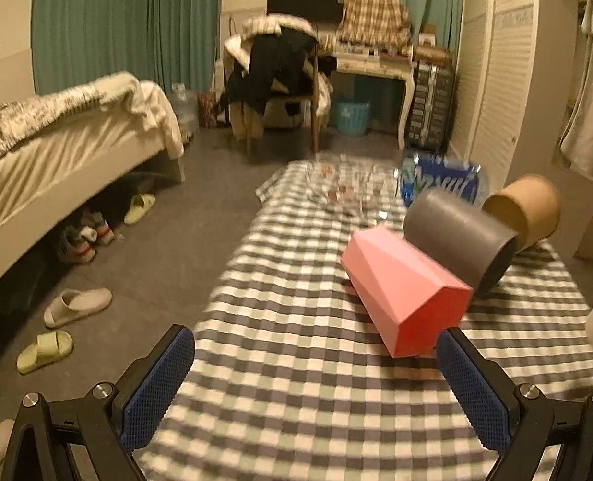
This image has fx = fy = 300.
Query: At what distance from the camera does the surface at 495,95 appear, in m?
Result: 1.21
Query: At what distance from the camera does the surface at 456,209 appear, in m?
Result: 0.23
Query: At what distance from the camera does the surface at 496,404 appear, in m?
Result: 0.06
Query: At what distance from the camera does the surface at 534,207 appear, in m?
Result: 0.24
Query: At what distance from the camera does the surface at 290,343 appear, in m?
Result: 0.20
